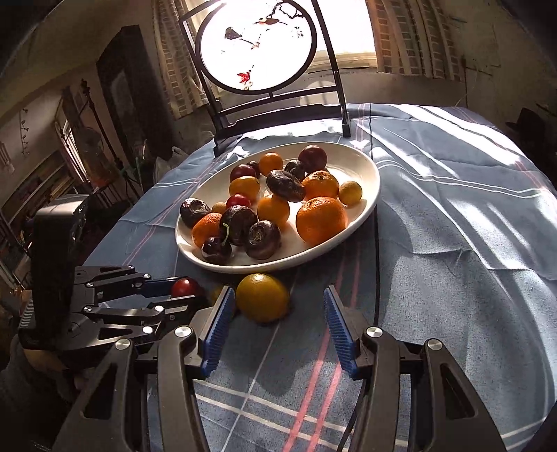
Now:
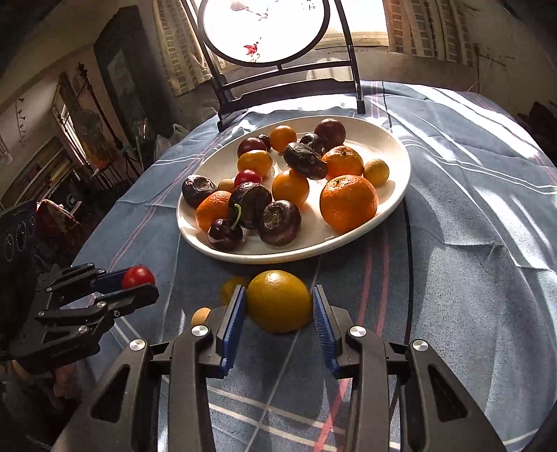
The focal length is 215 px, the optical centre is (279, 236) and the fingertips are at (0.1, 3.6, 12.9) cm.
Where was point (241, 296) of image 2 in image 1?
[227, 297]
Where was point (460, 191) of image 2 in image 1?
[430, 204]
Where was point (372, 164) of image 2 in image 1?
[346, 186]
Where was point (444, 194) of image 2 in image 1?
[414, 208]
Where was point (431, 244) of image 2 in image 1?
[397, 254]
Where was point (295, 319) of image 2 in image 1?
[274, 315]
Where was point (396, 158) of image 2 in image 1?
[370, 179]
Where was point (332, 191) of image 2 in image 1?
[305, 211]
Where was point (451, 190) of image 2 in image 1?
[421, 204]
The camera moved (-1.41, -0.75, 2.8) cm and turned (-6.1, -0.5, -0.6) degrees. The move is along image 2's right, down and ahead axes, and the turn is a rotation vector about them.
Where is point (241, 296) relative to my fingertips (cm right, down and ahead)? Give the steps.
Same point in image 1: (227, 297)
Lens distortion: too large to triangulate
Depth by eye ≈ 11.0 cm
Right of the camera = (x - centre x) × depth / focal length = (241 - 279) × 11.0 / 215 = -1.9 cm
Down from the camera = (y - centre y) × depth / focal length = (296 - 236) × 11.0 / 215 = 3.1 cm
Offset = (right, down, depth) - fingertips = (-1.9, 3.1, 11.0) - (0.1, 3.6, 12.9) = (-2.0, -0.5, -1.9) cm
Would the fingertips close on that exact spot? maybe
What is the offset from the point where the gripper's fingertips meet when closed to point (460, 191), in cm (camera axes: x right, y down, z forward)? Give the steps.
Same point in image 1: (430, 204)
Lens distortion: too large to triangulate
Depth by eye ≈ 15.1 cm
Right of the camera ≈ 17.6 cm
Down from the camera ≈ -4.4 cm
Offset = (right, down, depth) - fingertips = (17.6, -4.4, 15.1) - (0.1, 3.6, 12.9) = (17.5, -8.0, 2.2) cm
Would the fingertips close on that exact spot? no
